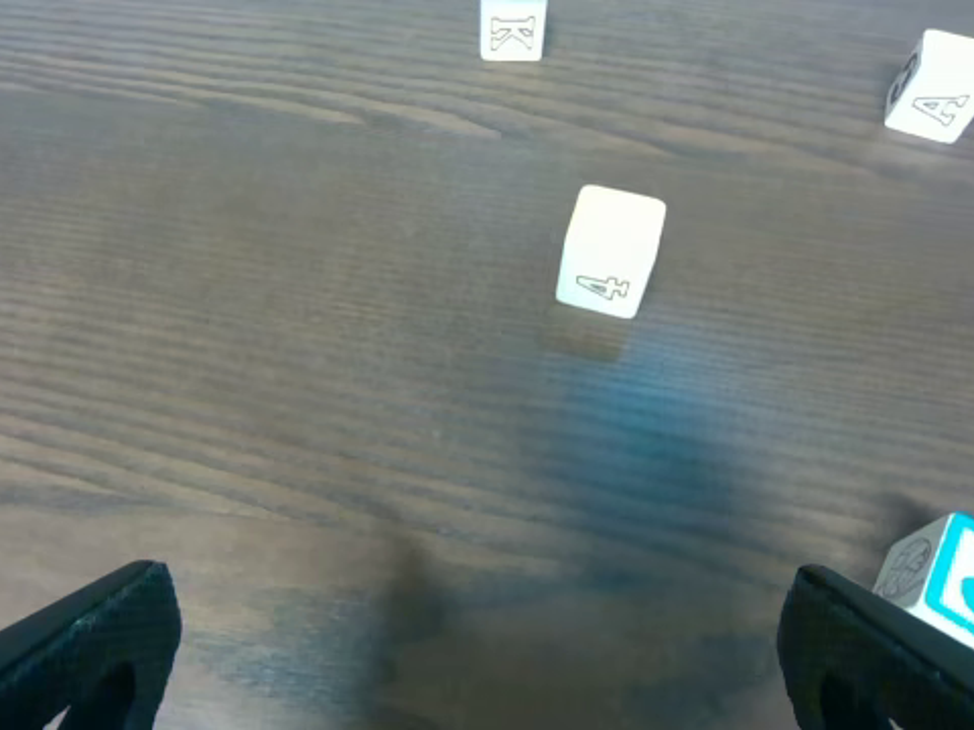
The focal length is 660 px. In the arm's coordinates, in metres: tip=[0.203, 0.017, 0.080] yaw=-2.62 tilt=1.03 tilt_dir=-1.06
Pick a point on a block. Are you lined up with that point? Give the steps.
Block: pixel (962, 576)
Spot straight below the gripper: (465, 685)
Error right in the picture ≈ 0.120 m
Error up in the picture ≈ 0.020 m
Picture right, in the arm's axes = (cos(yaw), sin(yaw)) = (cos(-2.62), sin(-2.62)) = (-0.867, -0.498)
Picture up, in the arm's axes = (-sin(yaw), cos(yaw)) = (0.498, -0.867)
Move = error right · picture right + error up · picture up = 0.120 · (-0.867, -0.498) + 0.020 · (0.498, -0.867) = (-0.094, -0.077) m
Target = tip + move = (0.203, 0.017) + (-0.094, -0.077) = (0.109, -0.060) m
Length of the move = √((-0.094)² + (-0.077)²) = 0.122 m
Lined up (within 0.02 m)? 0.122 ≥ 0.02, so no
